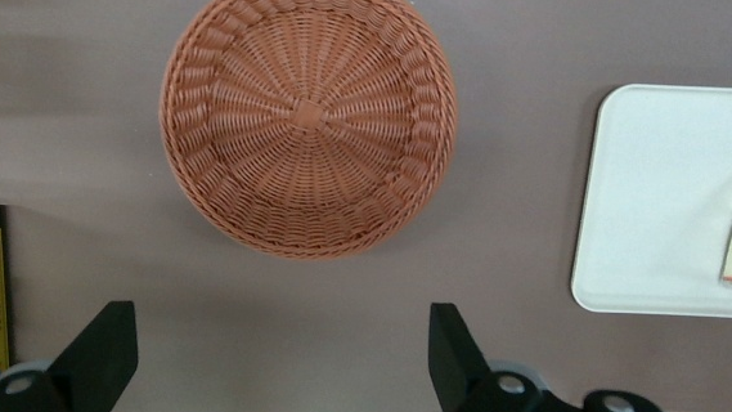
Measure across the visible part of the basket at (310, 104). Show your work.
Real size: about 29.1 cm
Edge pixels: (160, 112), (456, 112)
Apparent size = 456 - 160 = 296 px
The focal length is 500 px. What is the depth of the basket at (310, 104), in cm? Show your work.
Depth = focal length * real size / apparent size = 500 * 29.1 / 296 = 49.2 cm
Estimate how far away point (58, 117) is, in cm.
55.3
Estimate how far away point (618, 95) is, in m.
0.533
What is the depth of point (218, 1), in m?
0.470
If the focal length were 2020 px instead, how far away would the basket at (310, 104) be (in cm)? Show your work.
Depth = focal length * real size / apparent size = 2020 * 29.1 / 296 = 198.6 cm
